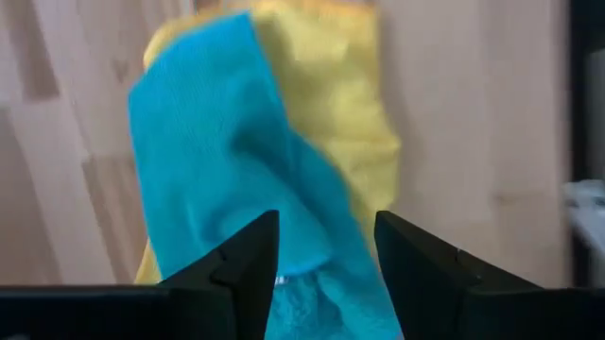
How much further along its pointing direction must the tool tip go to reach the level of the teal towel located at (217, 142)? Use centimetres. About 5 cm, forward only.
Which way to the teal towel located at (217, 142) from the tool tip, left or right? Left, no doubt.
